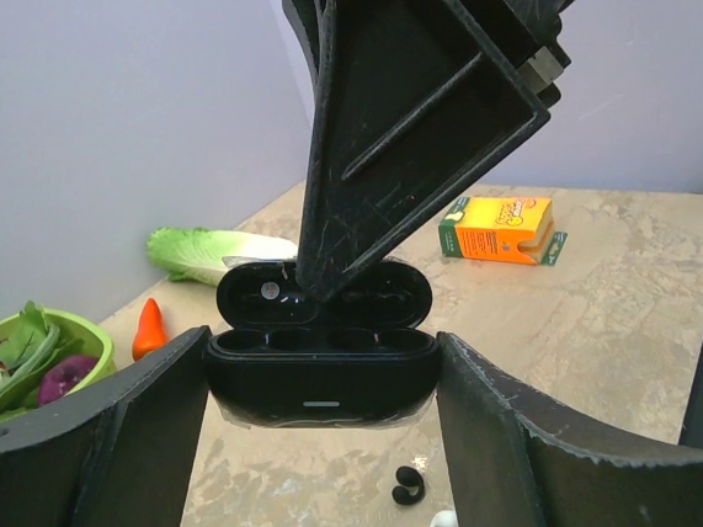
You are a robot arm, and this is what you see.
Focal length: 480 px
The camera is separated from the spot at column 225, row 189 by 84.4 cm.
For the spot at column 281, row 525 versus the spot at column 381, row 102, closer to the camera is the spot at column 381, row 102.
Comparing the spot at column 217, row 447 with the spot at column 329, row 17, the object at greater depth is the spot at column 217, row 447.
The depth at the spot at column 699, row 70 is 54.6 cm.
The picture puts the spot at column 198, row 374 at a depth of 13.5 cm.
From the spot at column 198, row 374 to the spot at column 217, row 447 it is 34.0 cm.
